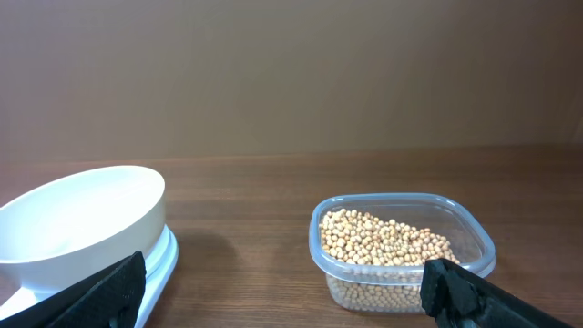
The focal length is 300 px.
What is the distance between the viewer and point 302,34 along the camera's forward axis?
0.525m

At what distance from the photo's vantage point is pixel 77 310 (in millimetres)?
65

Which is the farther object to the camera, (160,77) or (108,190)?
(160,77)

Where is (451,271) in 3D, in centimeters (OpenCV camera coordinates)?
(4.6, 3.1, 8.3)

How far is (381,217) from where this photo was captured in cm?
33.6

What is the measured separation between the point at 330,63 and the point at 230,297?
0.425 meters

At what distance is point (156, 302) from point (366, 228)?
0.229 m

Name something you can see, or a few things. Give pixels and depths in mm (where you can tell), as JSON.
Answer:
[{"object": "empty white bowl", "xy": [83, 219], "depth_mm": 367}, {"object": "tan beans", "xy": [392, 240], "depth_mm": 305}, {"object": "clear tub", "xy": [478, 239]}]

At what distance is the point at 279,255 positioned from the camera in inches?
14.34

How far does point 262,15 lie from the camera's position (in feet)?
1.688

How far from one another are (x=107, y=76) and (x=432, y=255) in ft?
2.095

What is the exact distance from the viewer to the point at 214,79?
572 millimetres

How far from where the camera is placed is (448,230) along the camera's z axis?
1.033 feet

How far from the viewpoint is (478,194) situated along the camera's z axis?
45.2 cm

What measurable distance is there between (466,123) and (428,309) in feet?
1.955

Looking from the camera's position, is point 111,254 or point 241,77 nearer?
point 111,254

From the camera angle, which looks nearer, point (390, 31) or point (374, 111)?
point (390, 31)

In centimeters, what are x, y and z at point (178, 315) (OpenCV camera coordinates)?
(-11.1, 15.4, 29.6)
